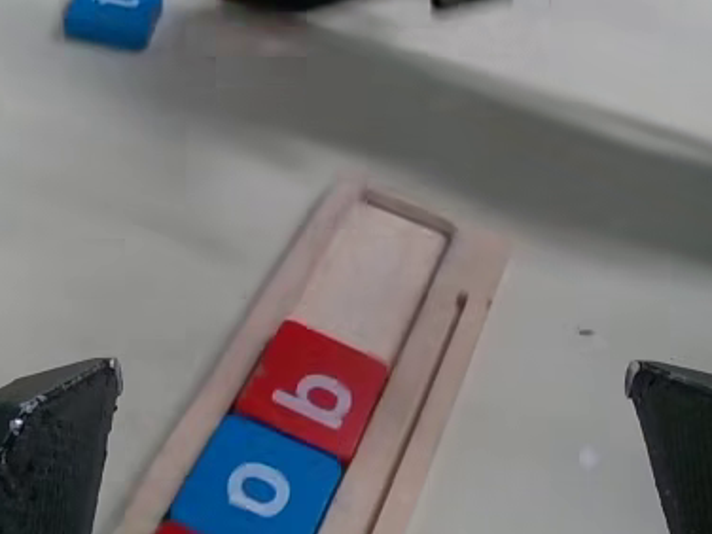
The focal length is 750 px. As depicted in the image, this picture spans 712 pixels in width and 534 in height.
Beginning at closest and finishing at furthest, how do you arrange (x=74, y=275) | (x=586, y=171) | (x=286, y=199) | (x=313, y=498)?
(x=313, y=498)
(x=74, y=275)
(x=286, y=199)
(x=586, y=171)

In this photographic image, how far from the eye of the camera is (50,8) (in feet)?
0.866

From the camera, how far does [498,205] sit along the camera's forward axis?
0.248 m

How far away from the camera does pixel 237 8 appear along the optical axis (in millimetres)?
285

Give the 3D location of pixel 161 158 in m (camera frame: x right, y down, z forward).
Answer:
(-0.059, -0.033, 0.228)

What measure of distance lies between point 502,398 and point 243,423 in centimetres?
7.1

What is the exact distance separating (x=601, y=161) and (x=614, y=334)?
0.252 feet

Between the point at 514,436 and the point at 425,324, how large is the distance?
0.039 m

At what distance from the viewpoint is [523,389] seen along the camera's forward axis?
0.204 meters

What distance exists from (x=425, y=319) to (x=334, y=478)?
0.057 m

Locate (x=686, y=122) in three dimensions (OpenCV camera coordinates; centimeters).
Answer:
(12.7, -5.5, 30.1)

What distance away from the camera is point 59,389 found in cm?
8.0

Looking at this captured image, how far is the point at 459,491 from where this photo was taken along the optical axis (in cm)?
18.0

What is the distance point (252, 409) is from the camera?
0.585 ft

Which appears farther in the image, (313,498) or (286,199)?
(286,199)

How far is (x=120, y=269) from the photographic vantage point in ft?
0.650

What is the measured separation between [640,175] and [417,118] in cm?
8.2

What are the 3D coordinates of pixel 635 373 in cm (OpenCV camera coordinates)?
(3.7, 1.4, 10.0)

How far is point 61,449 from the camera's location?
0.258 feet

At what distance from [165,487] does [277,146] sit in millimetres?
120

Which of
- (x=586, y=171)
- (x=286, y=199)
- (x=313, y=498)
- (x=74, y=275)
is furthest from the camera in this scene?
(x=586, y=171)

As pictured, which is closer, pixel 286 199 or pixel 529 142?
pixel 286 199

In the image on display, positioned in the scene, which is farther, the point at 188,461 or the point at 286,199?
the point at 286,199
